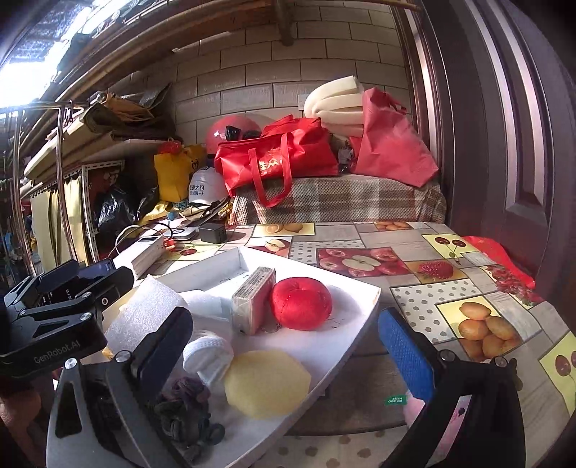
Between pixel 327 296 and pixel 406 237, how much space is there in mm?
347

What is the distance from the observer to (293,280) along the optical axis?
0.251 meters

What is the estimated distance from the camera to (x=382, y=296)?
28.4 centimetres

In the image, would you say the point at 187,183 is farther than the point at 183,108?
No

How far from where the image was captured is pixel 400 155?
0.581 metres

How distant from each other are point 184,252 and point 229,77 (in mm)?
956

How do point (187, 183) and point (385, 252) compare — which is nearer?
point (385, 252)

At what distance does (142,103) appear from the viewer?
746 mm

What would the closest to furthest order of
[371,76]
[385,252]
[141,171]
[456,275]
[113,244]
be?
[456,275]
[385,252]
[371,76]
[113,244]
[141,171]

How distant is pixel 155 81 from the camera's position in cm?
88.2

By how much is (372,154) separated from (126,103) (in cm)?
99.5

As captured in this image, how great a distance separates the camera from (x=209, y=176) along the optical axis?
2.720 feet

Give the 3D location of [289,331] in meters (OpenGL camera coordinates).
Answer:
(0.005, -0.097, -0.234)

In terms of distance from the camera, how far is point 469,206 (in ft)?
1.928

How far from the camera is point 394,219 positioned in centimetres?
64.7

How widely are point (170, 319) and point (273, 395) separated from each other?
96mm

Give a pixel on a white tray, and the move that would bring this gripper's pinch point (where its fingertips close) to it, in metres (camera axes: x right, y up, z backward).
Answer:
[338,346], offset (0.054, -0.069, -0.078)

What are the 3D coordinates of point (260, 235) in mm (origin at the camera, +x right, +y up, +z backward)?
(-61, 20, -549)
